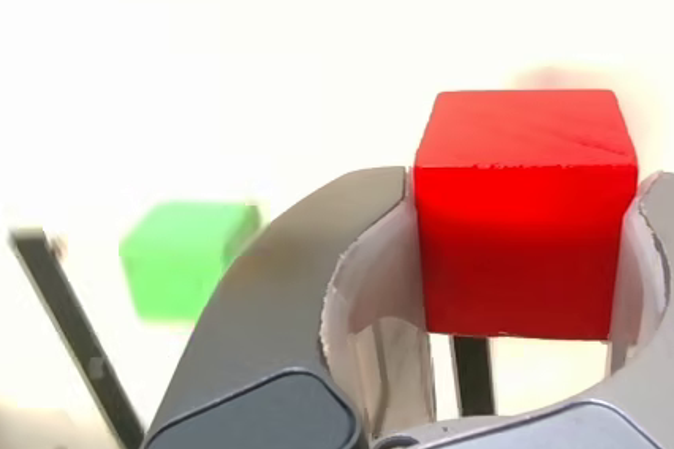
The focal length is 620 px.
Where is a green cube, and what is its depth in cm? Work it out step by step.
Position in the image: (177, 253)
Edges: (137, 311), (213, 202)
Span in the image = √((213 − 137)² + (311 − 202)²) = 133 px
Physical span ≈ 4.9 cm
Depth = focal length × physical span / span in the image = 620 × 4.9 / 133 = 22.8 cm
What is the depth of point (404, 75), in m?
0.211
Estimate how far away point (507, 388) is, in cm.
28.4
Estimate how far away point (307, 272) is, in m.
0.087
